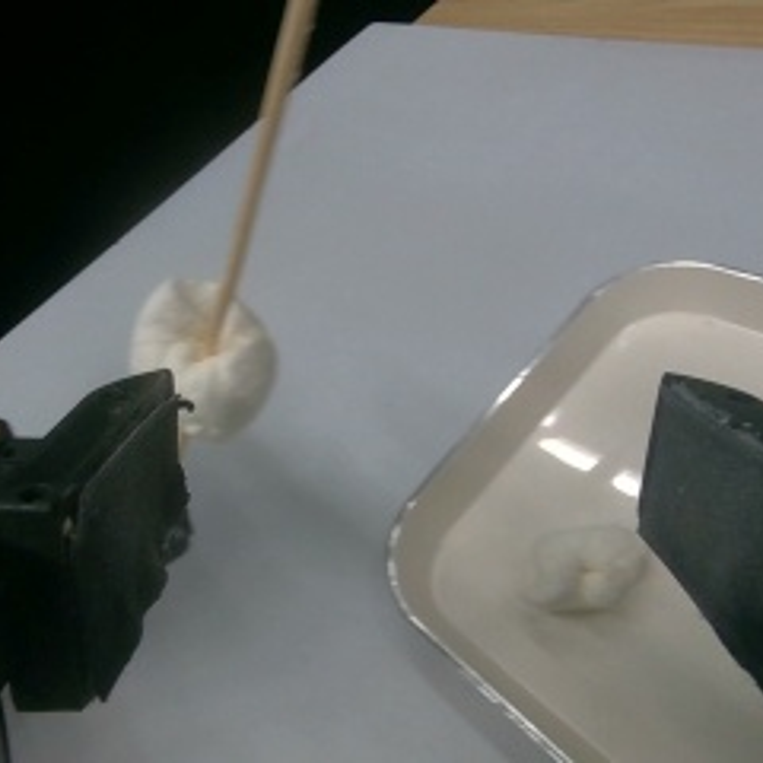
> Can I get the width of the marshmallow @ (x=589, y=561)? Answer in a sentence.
Measured across, the marshmallow @ (x=589, y=561) comes to 22mm.
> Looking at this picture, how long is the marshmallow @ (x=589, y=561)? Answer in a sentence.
Measured end to end, the marshmallow @ (x=589, y=561) is approximately 31mm.
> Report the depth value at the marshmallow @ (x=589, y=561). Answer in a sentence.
From where the picture was taken, the marshmallow @ (x=589, y=561) is about 195mm away.
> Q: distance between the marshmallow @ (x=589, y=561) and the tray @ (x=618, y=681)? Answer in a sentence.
The distance of the marshmallow @ (x=589, y=561) from the tray @ (x=618, y=681) is about 32mm.
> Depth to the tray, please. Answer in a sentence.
The photo places the tray at a depth of 178mm.
